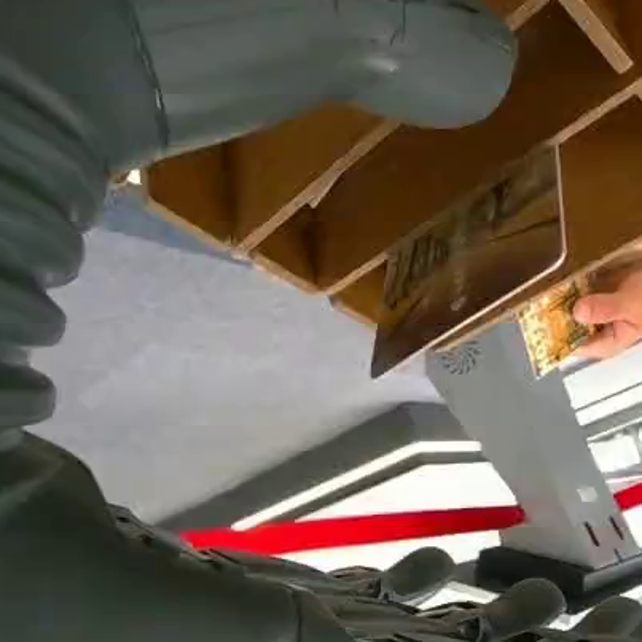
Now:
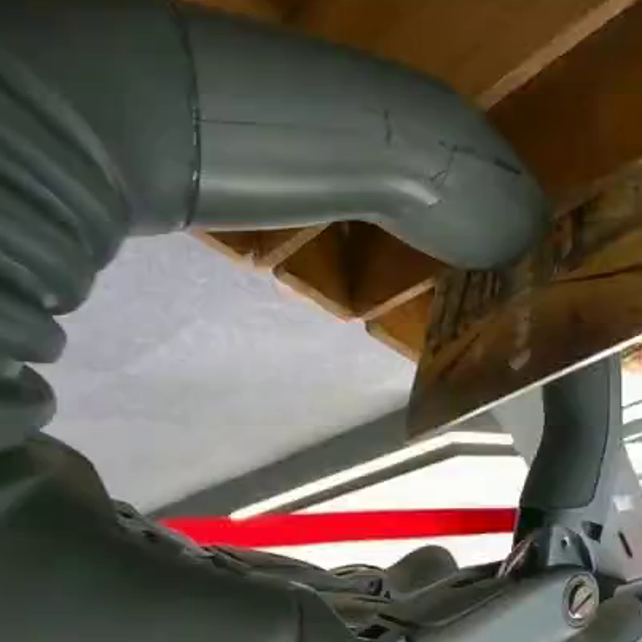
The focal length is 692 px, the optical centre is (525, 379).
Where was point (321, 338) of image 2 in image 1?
[281, 358]
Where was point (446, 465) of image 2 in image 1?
[417, 474]
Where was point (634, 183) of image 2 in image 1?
[539, 162]
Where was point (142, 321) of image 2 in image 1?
[97, 350]
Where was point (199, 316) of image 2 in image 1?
[156, 342]
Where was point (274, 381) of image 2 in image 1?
[236, 404]
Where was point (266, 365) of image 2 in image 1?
[227, 388]
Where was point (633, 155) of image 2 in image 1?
[536, 140]
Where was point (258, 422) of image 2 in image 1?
[222, 448]
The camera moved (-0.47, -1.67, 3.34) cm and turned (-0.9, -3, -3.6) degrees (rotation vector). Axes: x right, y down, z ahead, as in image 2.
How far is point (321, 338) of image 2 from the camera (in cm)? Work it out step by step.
In image 1: (281, 358)
Lens distortion: small
Corrected for the turn = (281, 358) rotated by (0.9, 3, 3.6) degrees = (323, 334)
Shift in y = 334 - 338 = -4 px, too small to triangulate
Depth ~ 245.4 cm
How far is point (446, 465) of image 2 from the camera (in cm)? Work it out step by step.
In image 1: (417, 474)
Lens distortion: small
Corrected for the turn = (417, 474) rotated by (0.9, 3, 3.6) degrees = (449, 457)
Shift in y = 457 - 465 = -8 px, too small to triangulate
Depth ~ 346.4 cm
